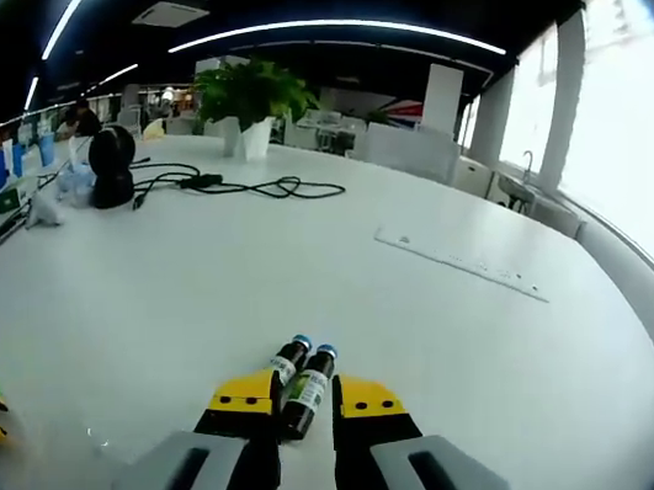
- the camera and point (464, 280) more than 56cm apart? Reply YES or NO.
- NO
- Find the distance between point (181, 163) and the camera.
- Around 62.3cm.
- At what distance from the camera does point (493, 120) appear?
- Its depth is about 381.7cm.
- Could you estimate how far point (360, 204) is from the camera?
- About 48.7cm.
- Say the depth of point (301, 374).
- It's roughly 15.1cm from the lens.
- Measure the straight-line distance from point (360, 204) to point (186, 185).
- Roughly 33.8cm in a straight line.
